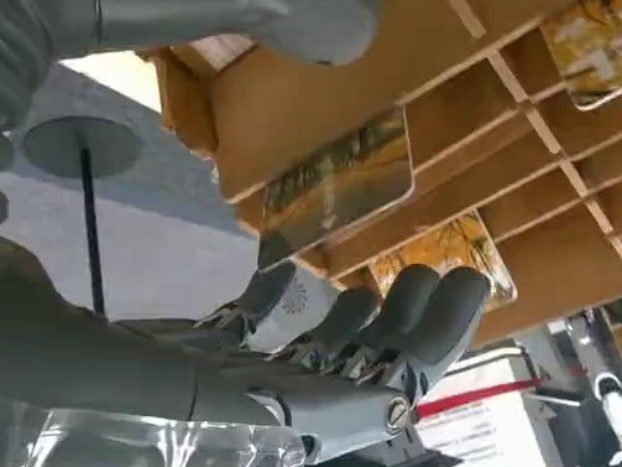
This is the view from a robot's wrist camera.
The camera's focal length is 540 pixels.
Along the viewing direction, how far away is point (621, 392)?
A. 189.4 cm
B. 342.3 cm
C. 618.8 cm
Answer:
A
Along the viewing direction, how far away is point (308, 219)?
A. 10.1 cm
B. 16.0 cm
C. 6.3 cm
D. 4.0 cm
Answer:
B
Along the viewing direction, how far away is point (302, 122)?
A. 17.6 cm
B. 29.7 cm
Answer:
A
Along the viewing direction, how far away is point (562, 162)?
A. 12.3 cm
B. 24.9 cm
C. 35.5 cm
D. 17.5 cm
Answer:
D
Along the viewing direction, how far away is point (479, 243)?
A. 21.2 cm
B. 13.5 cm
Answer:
A
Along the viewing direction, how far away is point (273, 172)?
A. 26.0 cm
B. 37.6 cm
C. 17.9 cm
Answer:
C
